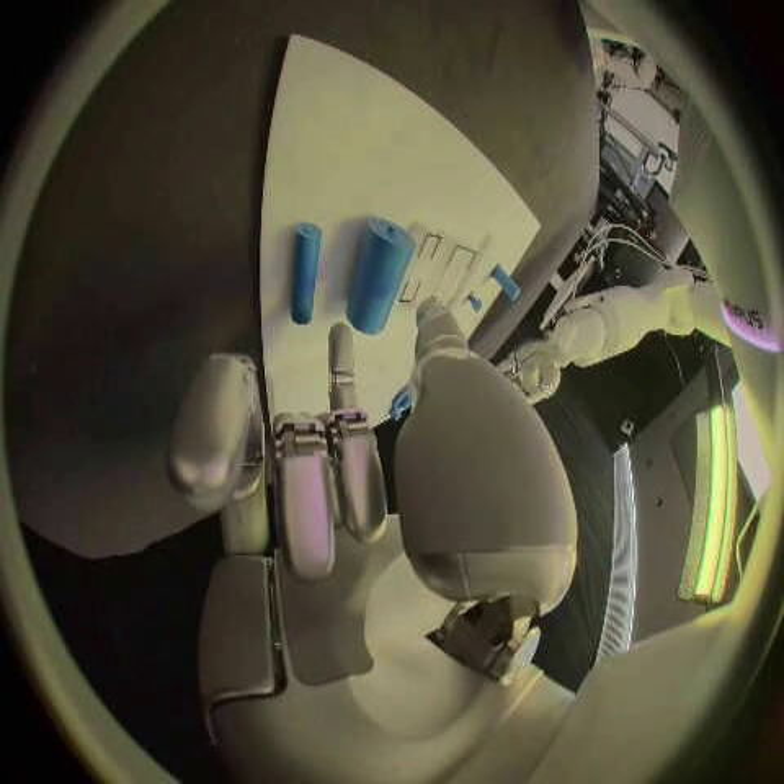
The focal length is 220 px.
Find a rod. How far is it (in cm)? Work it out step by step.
Pixel: (307, 271)
Edges: (301, 324), (308, 225)
Span in the image = √((308 - 301)² + (324 - 225)²) = 99 px
Actual span ≈ 4.9 cm
Distance = focal length · actual span / span in the image = 220 · 4.9 / 99 = 10.9 cm
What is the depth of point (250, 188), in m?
0.075
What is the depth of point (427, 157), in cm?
11.3
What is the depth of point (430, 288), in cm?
19.4
